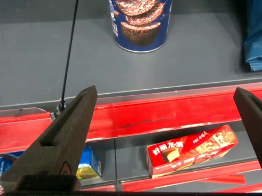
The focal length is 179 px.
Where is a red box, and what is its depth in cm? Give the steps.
Position in the image: (193, 150)
Endpoints: (151, 162), (237, 138)
Apparent span = sqrt((237 - 151)**2 + (162 - 138)**2) = 89 px
Physical span ~ 23.8 cm
Distance from the camera = focal length * physical span / apparent span = 179 * 23.8 / 89 = 47.9 cm
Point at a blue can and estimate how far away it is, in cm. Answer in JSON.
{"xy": [140, 19], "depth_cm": 18.5}
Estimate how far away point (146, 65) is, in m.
0.203
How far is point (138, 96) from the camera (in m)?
0.174
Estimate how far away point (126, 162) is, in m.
0.538
